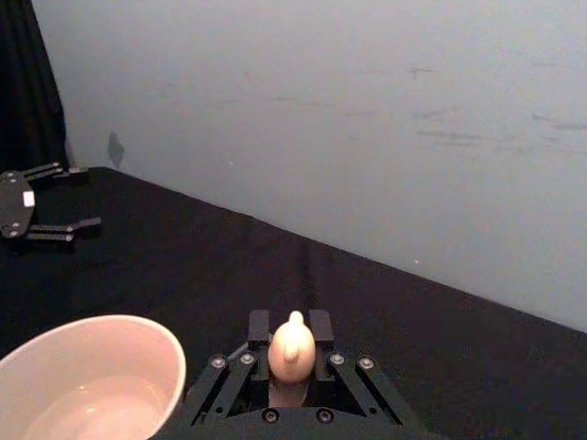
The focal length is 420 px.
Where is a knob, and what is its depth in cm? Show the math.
Position in the image: (292, 348)
Edges: (269, 347), (315, 347)
Apparent size = 315 − 269 = 46 px
Actual size ≈ 1.6 cm
Distance from the camera = focal length × actual size ÷ apparent size = 420 × 1.6 ÷ 46 = 14.6 cm
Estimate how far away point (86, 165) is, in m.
0.958
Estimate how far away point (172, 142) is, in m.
0.700
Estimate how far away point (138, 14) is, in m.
0.648
